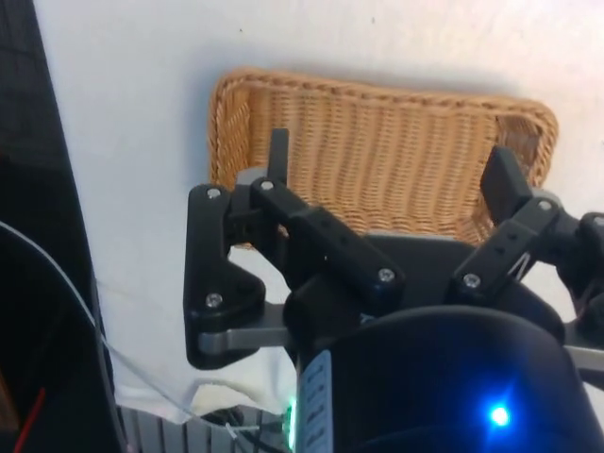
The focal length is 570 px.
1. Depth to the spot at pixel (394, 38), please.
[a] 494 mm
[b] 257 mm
a
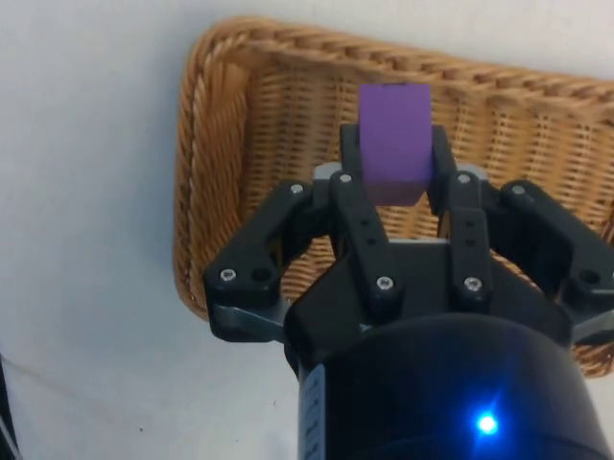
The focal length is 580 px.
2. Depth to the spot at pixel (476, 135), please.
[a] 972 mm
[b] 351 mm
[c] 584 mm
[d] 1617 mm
b
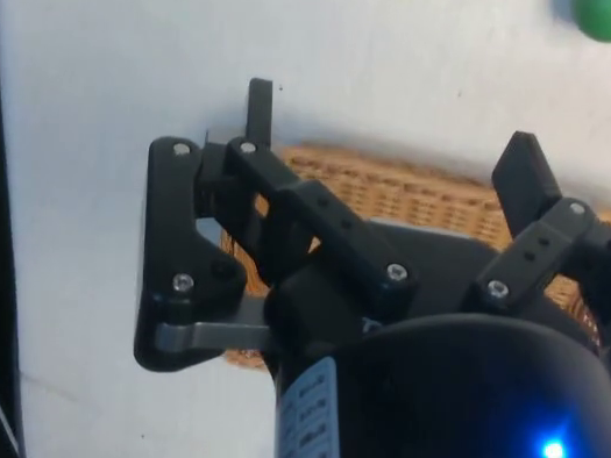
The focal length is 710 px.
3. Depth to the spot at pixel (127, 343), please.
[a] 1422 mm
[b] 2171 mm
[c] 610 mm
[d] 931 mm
c
